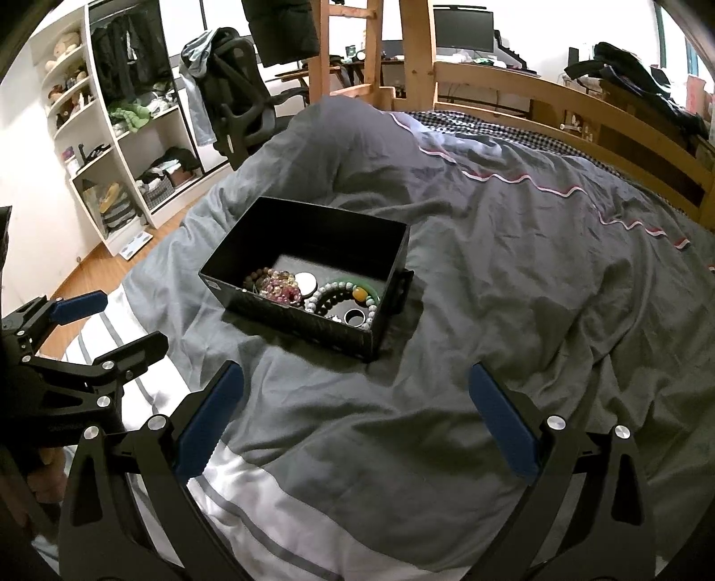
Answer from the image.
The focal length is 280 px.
**Question:** I'd like the distance from the camera to pixel (463, 337). Measure in centimetres.
**Answer:** 22.5 cm

**Question:** Which object has the greater depth, pixel (385, 479) or pixel (360, 374)?
**Answer:** pixel (360, 374)

**Question:** Figure out whether pixel (284, 317) or pixel (447, 107) is nearer the camera.
**Answer:** pixel (284, 317)

